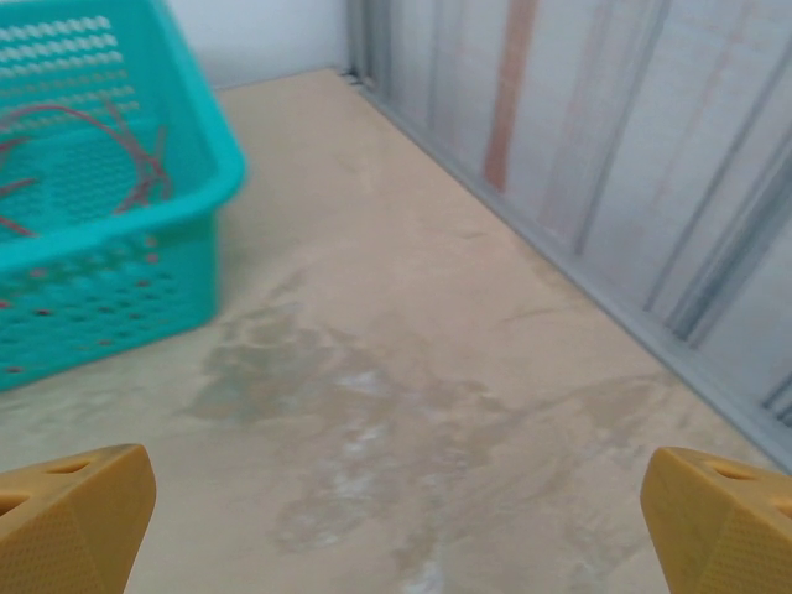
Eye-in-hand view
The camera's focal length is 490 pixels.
tool tip to the teal basket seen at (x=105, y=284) = 19 cm.
